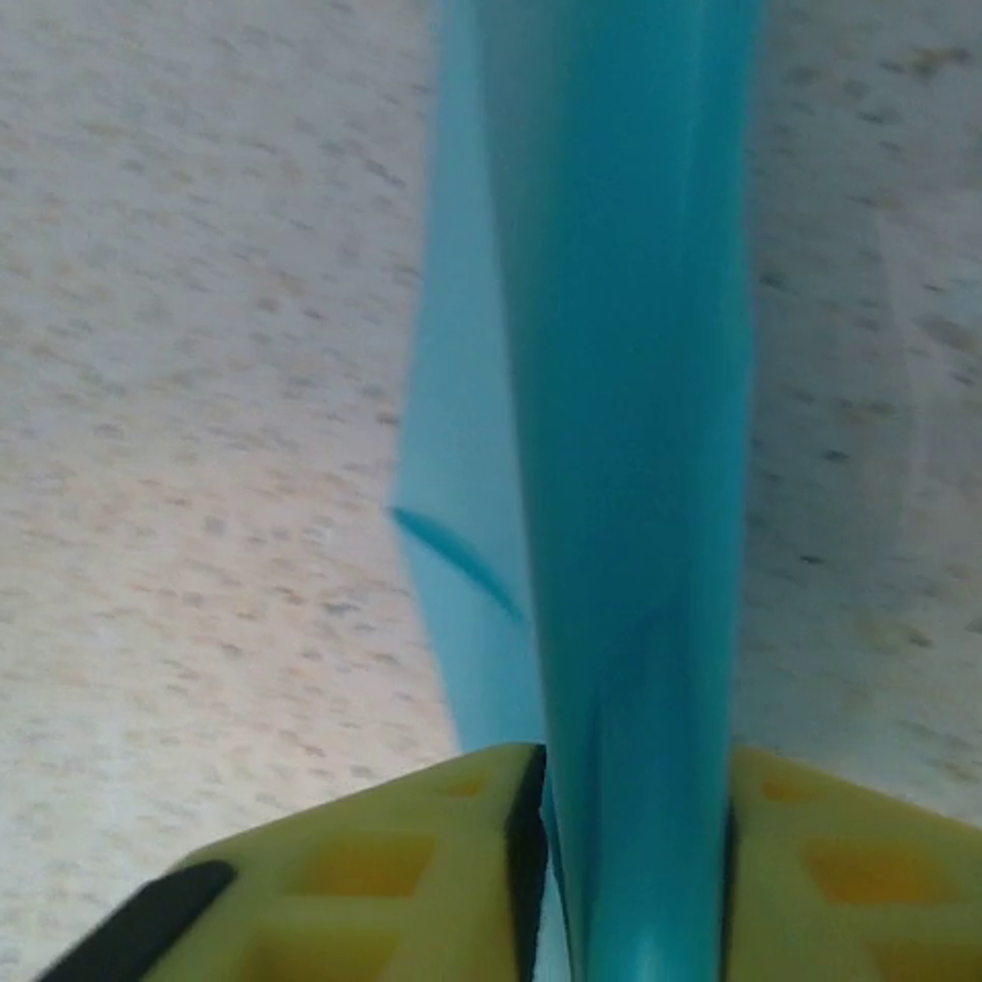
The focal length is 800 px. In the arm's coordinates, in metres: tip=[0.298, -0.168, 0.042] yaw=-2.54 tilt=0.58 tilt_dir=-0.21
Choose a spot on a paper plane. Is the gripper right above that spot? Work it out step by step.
Paper plane: at (622, 410)
Spot straight below the gripper: (707, 705)
Gap right in the image ~ -0.014 m
Gap up in the image ~ 0.045 m
Image right, in the arm's axes = (cos(yaw), sin(yaw)) = (cos(-2.54), sin(-2.54)) = (-0.824, -0.566)
Image up, in the arm's axes = (-sin(yaw), cos(yaw)) = (0.566, -0.824)
Move = gap right * image right + gap up * image up = -0.014 * (-0.824, -0.566) + 0.045 * (0.566, -0.824) = (0.037, -0.029) m
New position = tip + move = (0.298, -0.168) + (0.037, -0.029) = (0.335, -0.197) m
Length of the move = sqrt(0.037**2 + (-0.029)**2) = 0.047 m
Lined up (within 0.02 m)? 0.047 >= 0.02, so no
